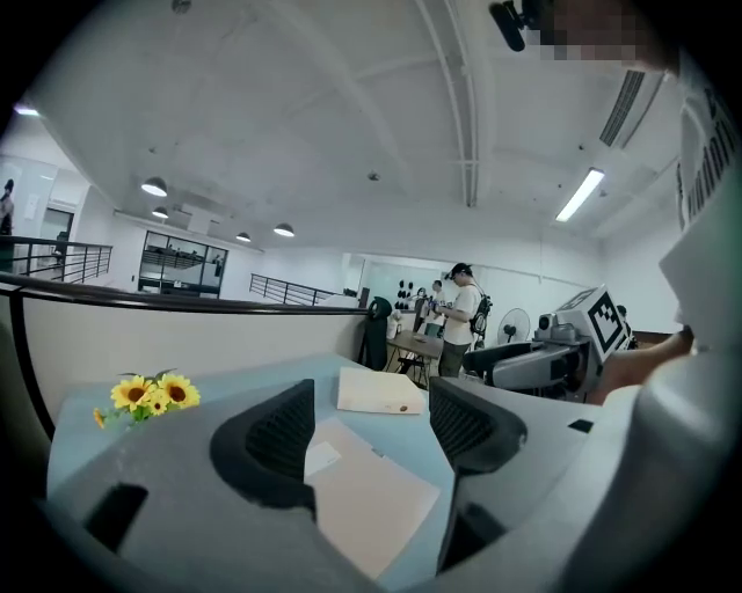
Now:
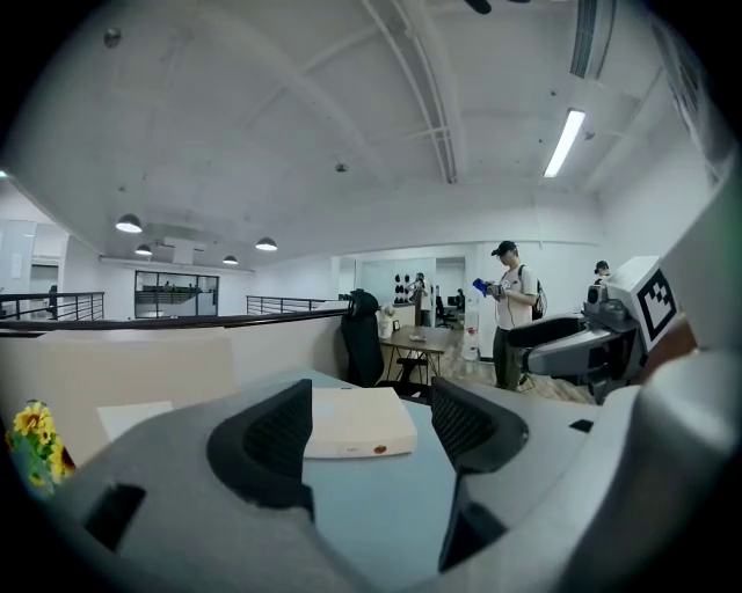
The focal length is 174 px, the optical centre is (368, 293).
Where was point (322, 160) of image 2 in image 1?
[355, 163]
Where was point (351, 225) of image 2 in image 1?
[369, 227]
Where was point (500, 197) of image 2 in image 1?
[512, 229]
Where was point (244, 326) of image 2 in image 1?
[299, 314]
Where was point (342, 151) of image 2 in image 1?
[376, 159]
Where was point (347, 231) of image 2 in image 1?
[364, 231]
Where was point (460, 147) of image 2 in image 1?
[485, 178]
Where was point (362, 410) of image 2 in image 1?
[389, 385]
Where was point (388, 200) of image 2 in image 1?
[408, 211]
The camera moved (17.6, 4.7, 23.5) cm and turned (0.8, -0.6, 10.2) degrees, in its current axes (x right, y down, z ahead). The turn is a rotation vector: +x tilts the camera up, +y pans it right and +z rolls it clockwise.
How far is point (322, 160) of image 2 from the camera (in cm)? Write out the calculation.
Same point in image 1: (355, 163)
Lens distortion: too large to triangulate
Depth ≈ 270.6 cm
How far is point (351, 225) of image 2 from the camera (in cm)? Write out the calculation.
Same point in image 1: (369, 227)
Lens distortion: small
With the camera's turn undone = (369, 227) rotated by (-0.8, 0.6, -10.2) degrees = (359, 230)
Disparity in x = 359 - 351 = 8 px, too small to triangulate
Depth ≈ 399.1 cm
